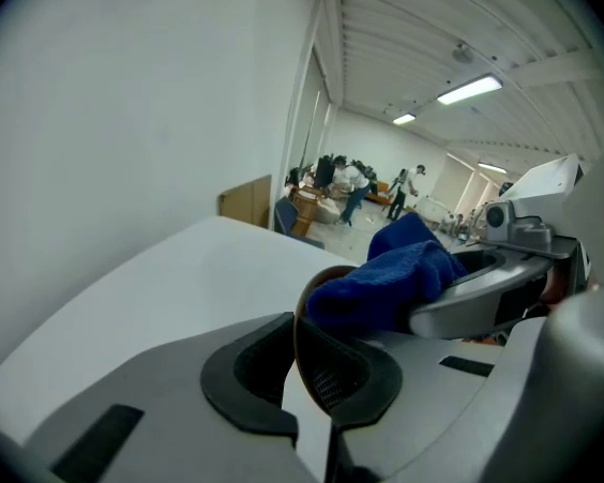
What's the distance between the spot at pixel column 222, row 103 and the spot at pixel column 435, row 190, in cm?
613.5 centimeters

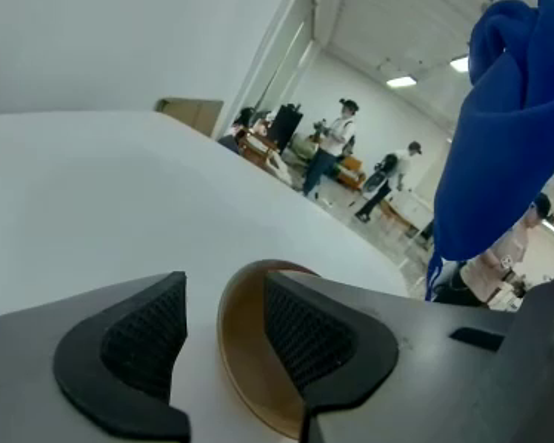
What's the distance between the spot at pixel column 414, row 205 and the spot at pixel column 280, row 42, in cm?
486.9 centimeters

